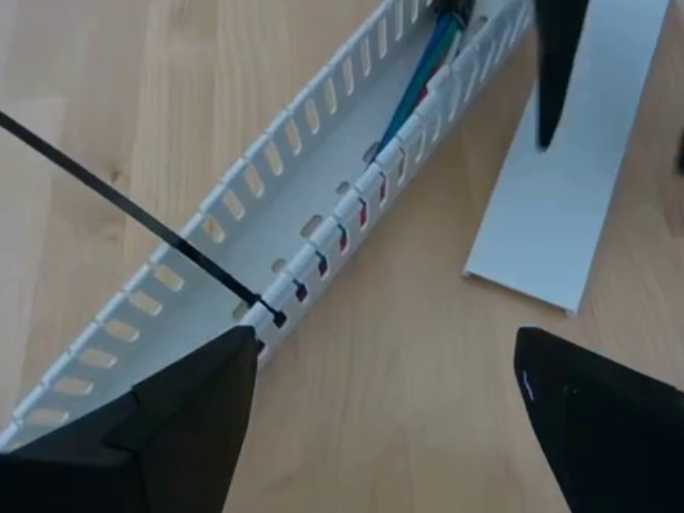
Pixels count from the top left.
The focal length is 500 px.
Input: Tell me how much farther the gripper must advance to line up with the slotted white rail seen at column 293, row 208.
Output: Around 14.7 cm.
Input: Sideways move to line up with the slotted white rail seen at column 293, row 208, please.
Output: 3.8 cm left.
